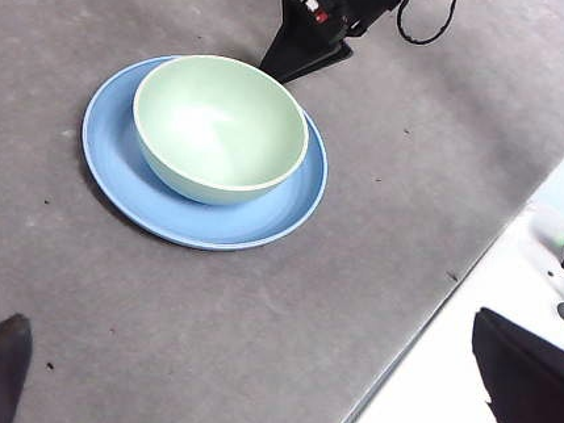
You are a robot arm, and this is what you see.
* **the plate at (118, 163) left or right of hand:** left
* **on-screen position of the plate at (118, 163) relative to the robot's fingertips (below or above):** above
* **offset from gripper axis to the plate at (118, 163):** left 0.106 meters / down 0.076 meters
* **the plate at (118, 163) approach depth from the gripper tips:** 0.334 meters
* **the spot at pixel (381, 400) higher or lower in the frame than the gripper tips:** lower
